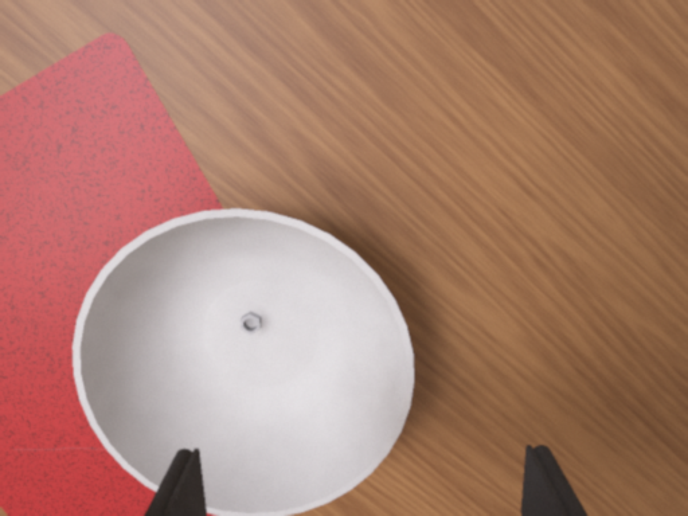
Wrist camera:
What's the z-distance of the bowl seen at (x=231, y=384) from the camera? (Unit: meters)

0.274m

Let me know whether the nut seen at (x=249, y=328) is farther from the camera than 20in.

No

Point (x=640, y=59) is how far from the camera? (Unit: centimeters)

23.4cm

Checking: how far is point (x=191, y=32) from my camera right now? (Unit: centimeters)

23.3cm

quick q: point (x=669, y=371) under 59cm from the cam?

Yes

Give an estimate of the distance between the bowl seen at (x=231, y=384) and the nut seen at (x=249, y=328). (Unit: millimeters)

35mm

